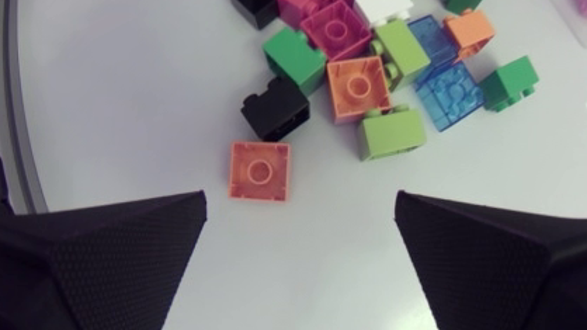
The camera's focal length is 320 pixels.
[request] I'd like the distance from the camera to the surface at (49, 173). Reply in plain English.
[reply] The surface at (49, 173) sits about 20.0 cm away.
[request] Let me know the depth of the orange brick seen at (260, 170). Reply in plain English.
[reply] 17.4 cm or so.
[request] Compute the norm of the vector from the surface at (277, 86) to the orange brick seen at (260, 170). Reply in plain English.
[reply] 4.6 cm
[request] Find the depth of the surface at (471, 129). Reply in plain English.
[reply] Depth: 18.4 cm.
[request] Taking depth into account, what's the distance between the surface at (49, 173) and the surface at (441, 131)? Reply in plain English.
[reply] Close to 28.7 cm.
[request] What's the straight distance from the surface at (471, 129) over to the surface at (496, 113)? Reply in plain English.
[reply] About 2.5 cm, straight-line.
[request] Estimate how far from the lens the surface at (379, 291) is. Reply in plain English.
[reply] Depth: 17.9 cm.
